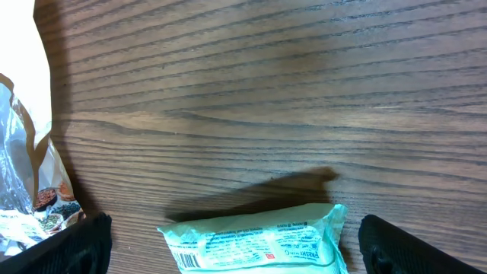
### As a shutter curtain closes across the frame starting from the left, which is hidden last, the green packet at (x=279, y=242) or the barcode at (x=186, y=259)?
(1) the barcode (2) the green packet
2

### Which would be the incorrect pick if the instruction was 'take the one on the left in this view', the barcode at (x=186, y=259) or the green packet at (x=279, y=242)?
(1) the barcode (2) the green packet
2

